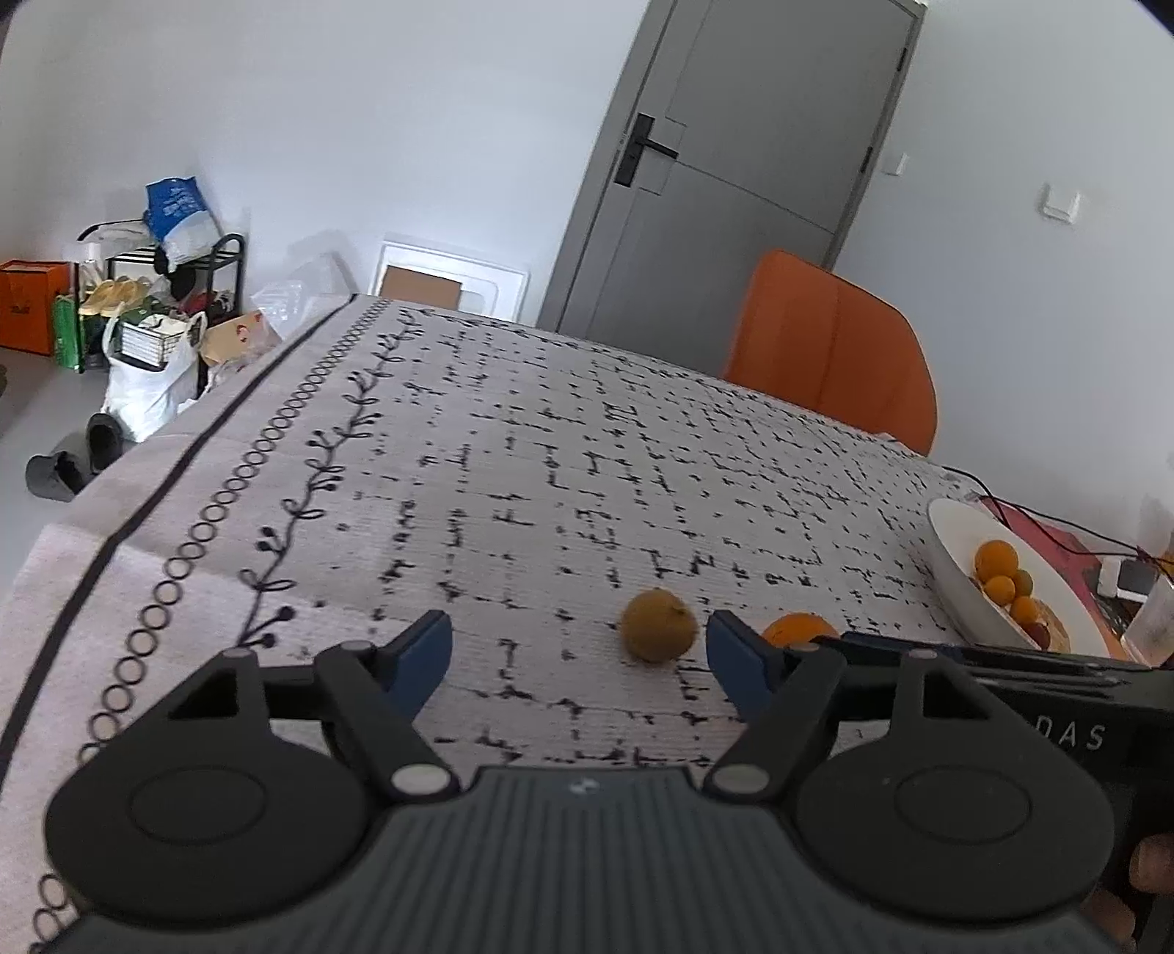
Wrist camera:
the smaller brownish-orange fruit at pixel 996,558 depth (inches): 13.0
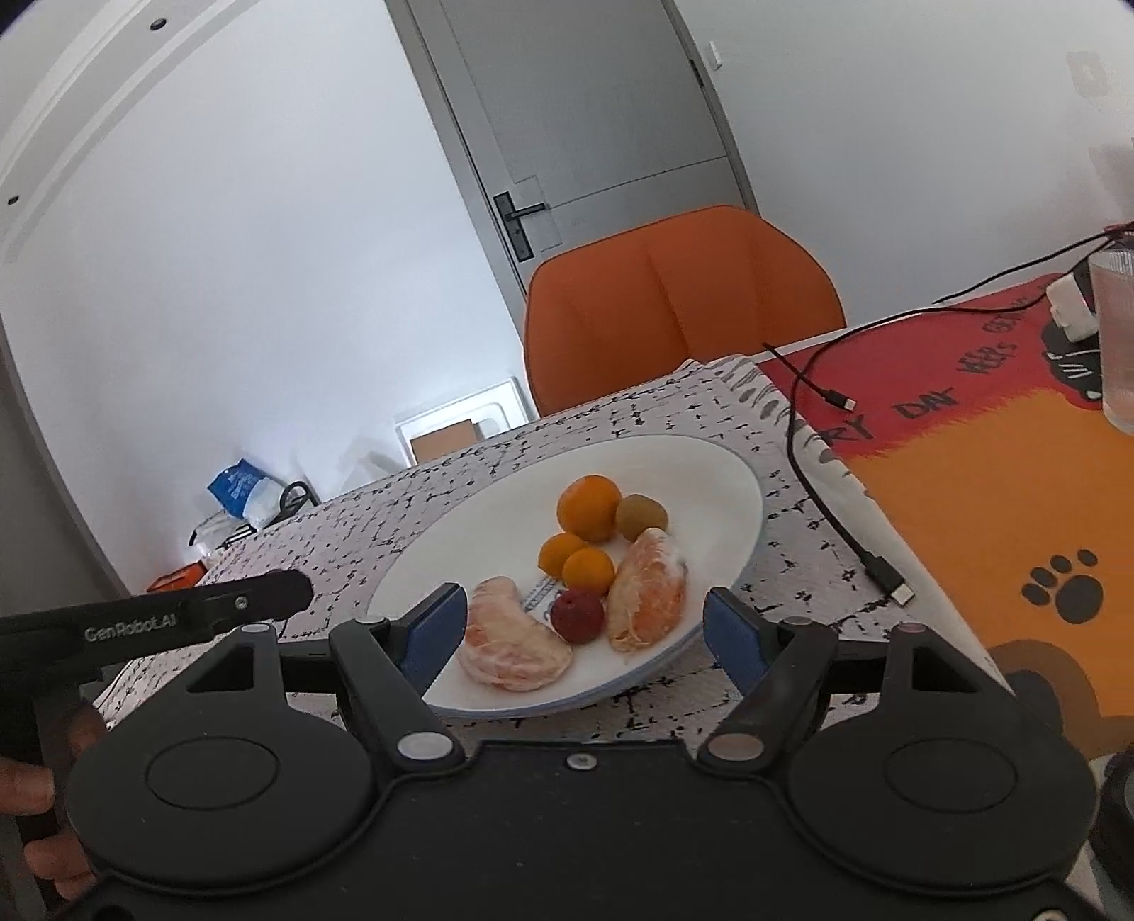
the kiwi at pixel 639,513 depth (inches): 10.6
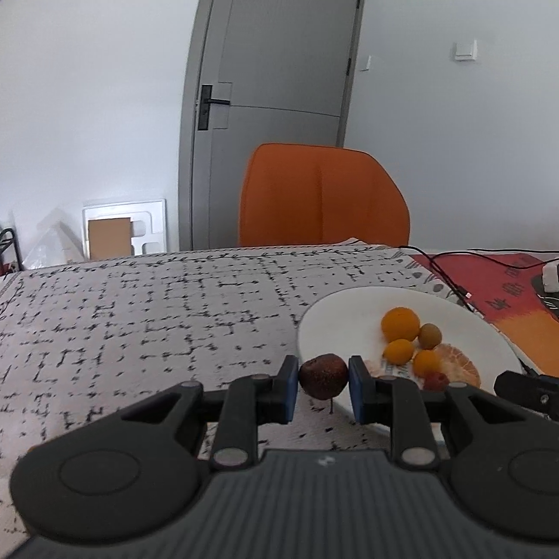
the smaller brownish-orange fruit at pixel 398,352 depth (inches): 11.0
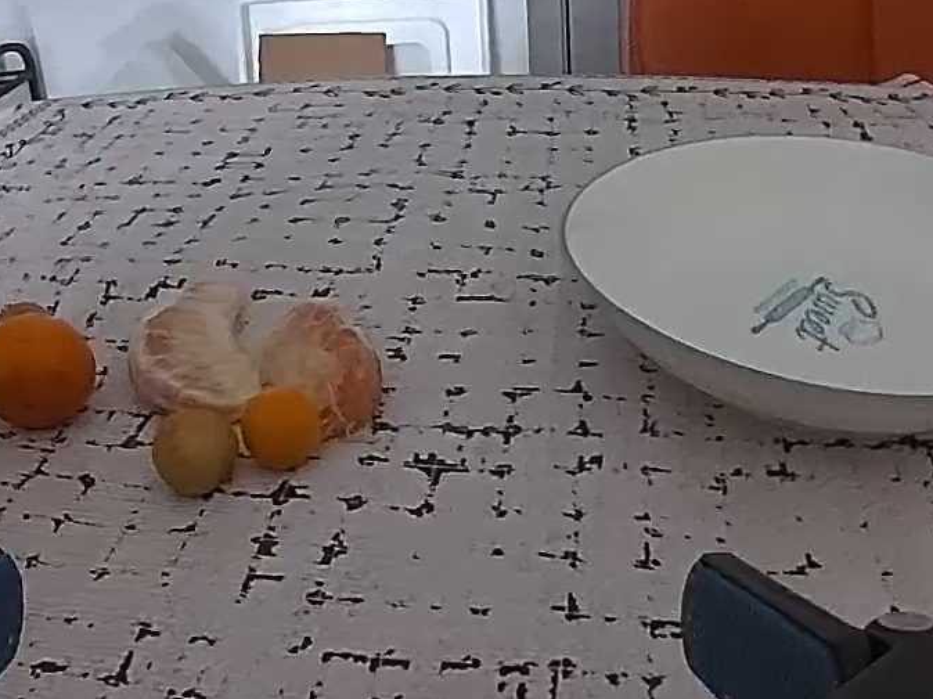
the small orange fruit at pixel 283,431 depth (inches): 12.5
